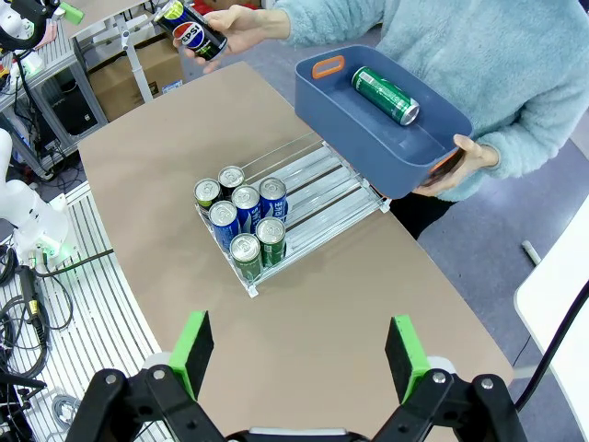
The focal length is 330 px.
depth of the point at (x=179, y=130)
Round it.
Roughly 33 inches.
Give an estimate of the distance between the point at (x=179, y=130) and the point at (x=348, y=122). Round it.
Roughly 22 inches.
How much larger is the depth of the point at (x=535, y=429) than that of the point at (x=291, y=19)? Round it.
Roughly 27 inches.
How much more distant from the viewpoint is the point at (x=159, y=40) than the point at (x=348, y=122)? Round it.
Roughly 53 inches.
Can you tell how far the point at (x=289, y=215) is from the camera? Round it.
Roughly 29 inches.
